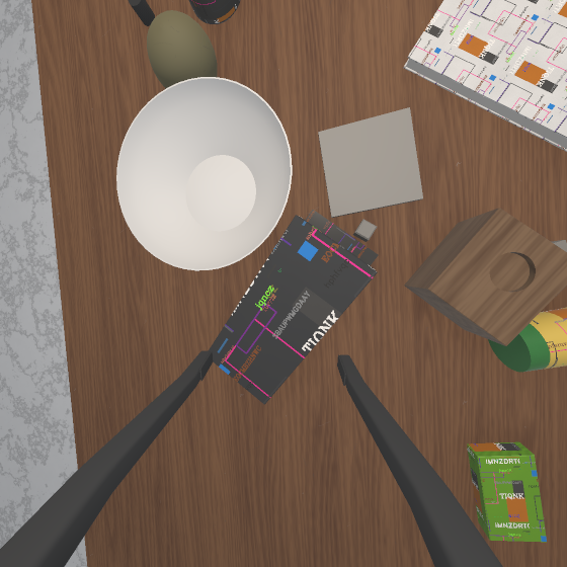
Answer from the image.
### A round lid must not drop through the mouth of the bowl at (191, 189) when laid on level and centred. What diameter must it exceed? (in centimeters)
19.7

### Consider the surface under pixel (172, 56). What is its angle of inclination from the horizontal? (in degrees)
38

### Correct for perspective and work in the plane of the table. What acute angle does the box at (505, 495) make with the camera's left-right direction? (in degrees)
80

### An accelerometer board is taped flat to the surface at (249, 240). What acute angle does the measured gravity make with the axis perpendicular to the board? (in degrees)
46

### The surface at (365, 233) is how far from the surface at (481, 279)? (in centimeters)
11.1

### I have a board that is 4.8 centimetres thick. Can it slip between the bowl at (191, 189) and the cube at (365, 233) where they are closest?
Yes

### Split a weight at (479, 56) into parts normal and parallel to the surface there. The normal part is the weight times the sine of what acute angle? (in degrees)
90

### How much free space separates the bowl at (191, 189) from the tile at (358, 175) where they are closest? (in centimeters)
5.7

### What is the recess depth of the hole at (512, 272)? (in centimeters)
0.5

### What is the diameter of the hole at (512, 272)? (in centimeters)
3.4

